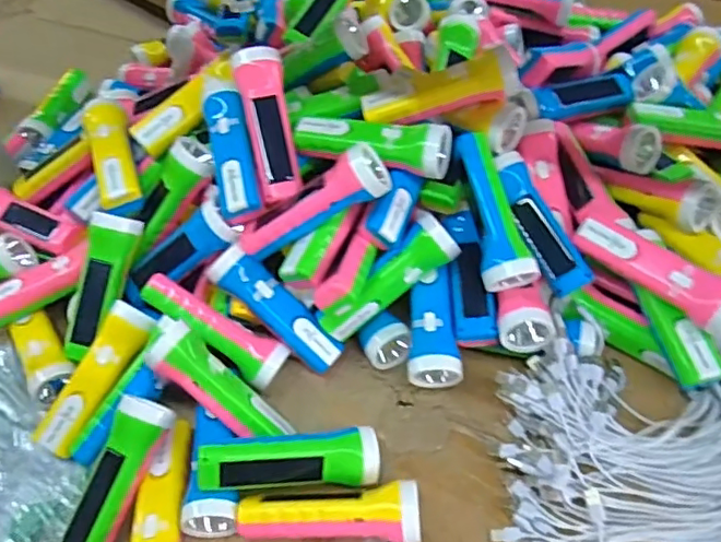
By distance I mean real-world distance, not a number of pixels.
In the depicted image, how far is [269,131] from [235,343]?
0.742 ft

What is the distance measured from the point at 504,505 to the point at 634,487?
0.385ft

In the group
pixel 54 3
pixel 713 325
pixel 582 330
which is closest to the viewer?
pixel 713 325

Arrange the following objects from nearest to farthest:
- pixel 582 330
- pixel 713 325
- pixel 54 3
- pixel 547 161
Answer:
pixel 713 325
pixel 582 330
pixel 547 161
pixel 54 3

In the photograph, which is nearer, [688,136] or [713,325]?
[713,325]

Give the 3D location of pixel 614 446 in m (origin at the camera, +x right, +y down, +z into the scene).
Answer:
(0.232, 0.160, 0.565)

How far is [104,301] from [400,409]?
0.335 meters

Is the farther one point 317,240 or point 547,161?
point 547,161

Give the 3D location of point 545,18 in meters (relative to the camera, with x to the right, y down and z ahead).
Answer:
(0.259, -0.354, 0.867)

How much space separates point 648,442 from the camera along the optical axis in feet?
1.851

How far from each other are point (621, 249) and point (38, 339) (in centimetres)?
63.0

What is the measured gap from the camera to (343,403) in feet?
2.154

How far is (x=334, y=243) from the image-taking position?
624mm

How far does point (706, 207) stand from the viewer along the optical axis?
0.637 metres

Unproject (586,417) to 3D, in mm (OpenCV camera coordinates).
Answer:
(207, 135, 569)

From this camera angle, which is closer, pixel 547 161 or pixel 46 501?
pixel 46 501

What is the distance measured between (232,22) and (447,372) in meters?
0.604

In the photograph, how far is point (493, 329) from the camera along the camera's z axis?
2.039 ft

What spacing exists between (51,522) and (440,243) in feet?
1.503

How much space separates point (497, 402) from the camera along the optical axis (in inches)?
25.22

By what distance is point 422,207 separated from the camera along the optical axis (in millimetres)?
676

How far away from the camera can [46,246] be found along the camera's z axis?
71.8 cm

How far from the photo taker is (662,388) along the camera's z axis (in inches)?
24.83
